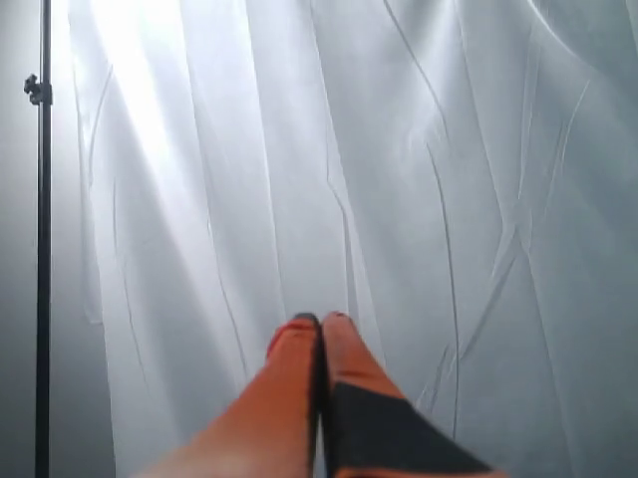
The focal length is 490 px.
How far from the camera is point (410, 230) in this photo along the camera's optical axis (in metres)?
0.806

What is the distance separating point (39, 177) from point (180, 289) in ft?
1.021

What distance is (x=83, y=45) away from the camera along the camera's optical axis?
0.857 metres

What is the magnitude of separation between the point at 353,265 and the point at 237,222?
20.3 centimetres

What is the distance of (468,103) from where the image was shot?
0.817 meters

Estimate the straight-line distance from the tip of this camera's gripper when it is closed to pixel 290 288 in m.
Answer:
0.680

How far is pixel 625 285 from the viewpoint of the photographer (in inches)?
30.90

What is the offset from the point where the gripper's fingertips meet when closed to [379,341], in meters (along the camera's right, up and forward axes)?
(0.098, -0.168, 0.671)

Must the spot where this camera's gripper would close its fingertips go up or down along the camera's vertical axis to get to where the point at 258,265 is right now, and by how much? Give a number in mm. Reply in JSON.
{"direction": "down", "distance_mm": 47}

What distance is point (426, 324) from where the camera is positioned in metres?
0.798

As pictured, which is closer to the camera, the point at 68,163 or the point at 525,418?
the point at 525,418

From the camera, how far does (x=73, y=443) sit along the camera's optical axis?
819 millimetres

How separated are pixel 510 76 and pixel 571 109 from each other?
11.1cm

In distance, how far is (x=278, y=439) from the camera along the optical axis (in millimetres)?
67

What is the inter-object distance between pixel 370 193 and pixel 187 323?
1.198 feet

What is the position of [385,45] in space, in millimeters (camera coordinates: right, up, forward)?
(114, 288, 826)

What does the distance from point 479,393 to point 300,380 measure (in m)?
0.793

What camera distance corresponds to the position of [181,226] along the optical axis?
81.7cm

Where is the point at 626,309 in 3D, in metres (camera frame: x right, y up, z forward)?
(0.487, -0.145, 0.781)

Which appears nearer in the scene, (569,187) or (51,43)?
(569,187)

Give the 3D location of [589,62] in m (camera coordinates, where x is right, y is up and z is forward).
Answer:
(0.444, 0.253, 0.810)

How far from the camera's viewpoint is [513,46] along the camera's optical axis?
0.817m

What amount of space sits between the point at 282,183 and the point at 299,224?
74 millimetres

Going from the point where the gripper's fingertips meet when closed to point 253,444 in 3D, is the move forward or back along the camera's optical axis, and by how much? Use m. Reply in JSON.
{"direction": "back", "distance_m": 0.054}

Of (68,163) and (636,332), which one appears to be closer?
(636,332)
